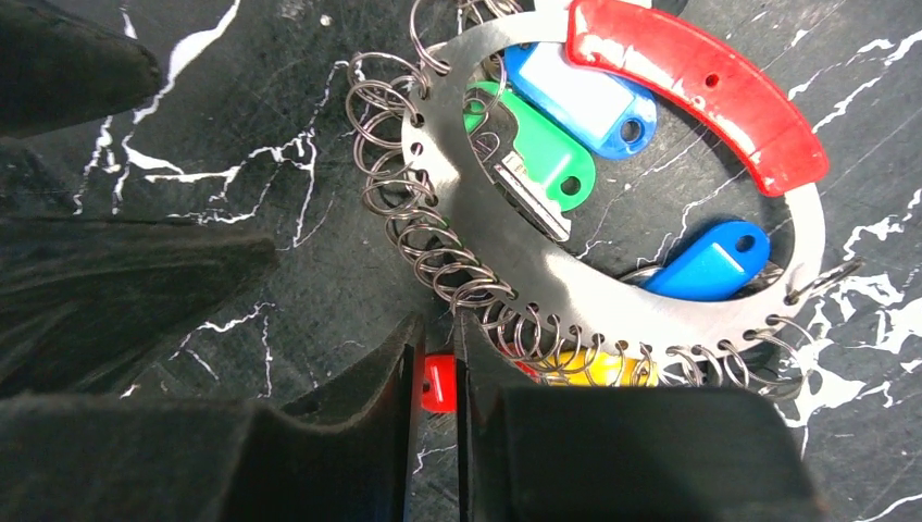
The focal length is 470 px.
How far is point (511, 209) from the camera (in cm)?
14.6
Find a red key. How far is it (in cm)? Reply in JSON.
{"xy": [438, 386], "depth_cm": 17.4}
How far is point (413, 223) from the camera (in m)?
0.156
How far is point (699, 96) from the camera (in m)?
0.124
